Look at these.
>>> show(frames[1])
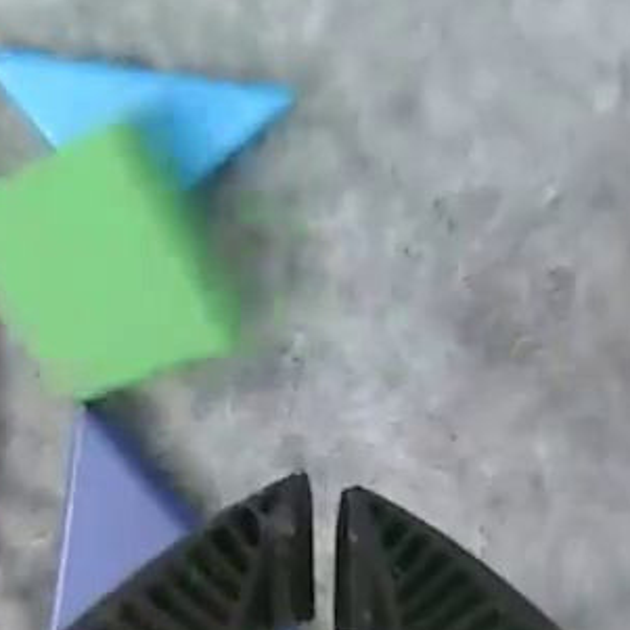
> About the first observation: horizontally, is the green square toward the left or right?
Left
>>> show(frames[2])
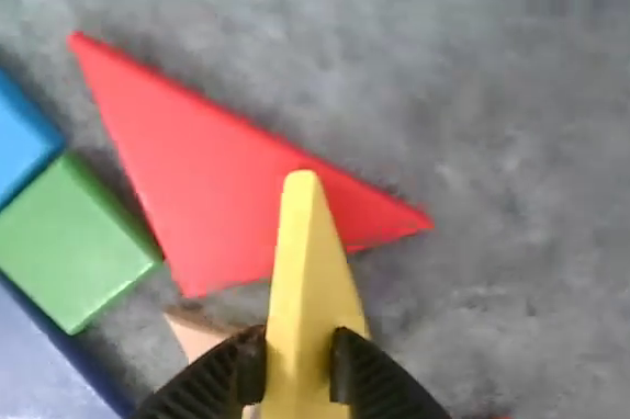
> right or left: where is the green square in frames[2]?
Left
